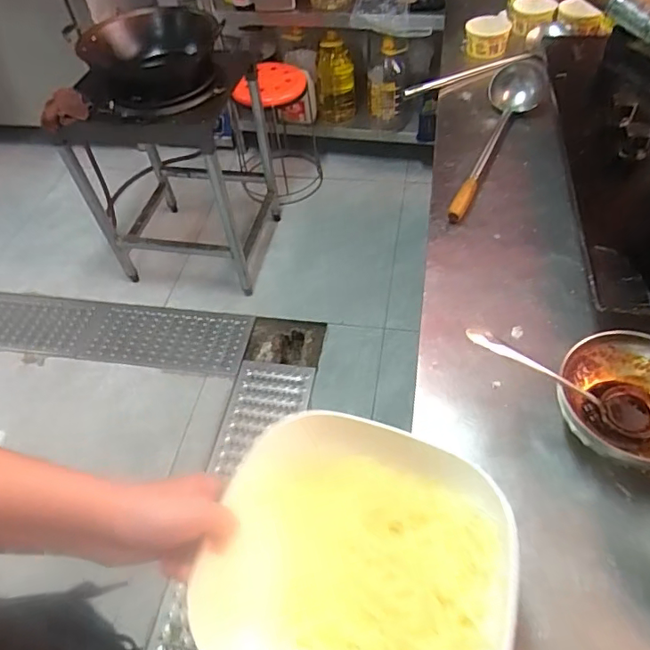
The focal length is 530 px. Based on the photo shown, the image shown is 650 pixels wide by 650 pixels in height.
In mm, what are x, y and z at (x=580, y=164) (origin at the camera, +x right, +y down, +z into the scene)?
(451, -284, 940)

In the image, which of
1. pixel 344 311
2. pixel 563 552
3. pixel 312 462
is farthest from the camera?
pixel 344 311

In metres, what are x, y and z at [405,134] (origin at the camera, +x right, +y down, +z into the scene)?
(0.348, -0.820, 2.290)

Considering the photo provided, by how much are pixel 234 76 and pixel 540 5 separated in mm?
944

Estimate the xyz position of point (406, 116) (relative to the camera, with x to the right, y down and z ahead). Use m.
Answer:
(0.344, -0.883, 2.245)

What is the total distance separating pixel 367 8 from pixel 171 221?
118.2cm

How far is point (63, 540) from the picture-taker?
1.289ft

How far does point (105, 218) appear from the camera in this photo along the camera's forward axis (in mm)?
2011

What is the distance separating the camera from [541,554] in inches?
22.89

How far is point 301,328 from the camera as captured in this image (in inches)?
73.77

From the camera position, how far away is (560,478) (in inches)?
24.96

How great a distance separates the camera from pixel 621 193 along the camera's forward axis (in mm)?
840

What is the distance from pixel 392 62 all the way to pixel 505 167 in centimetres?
127.3

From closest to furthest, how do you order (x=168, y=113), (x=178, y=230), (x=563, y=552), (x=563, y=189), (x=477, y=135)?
(x=563, y=552)
(x=563, y=189)
(x=477, y=135)
(x=168, y=113)
(x=178, y=230)

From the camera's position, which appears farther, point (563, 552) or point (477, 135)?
point (477, 135)

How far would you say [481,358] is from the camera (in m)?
0.742

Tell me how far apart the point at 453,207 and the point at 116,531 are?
2.424ft

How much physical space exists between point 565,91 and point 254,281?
124.0cm

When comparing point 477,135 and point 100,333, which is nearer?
point 477,135

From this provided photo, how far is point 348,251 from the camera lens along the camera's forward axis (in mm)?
2090

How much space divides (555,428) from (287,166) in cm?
208.7

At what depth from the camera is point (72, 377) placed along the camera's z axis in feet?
6.013

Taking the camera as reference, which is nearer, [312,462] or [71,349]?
[312,462]
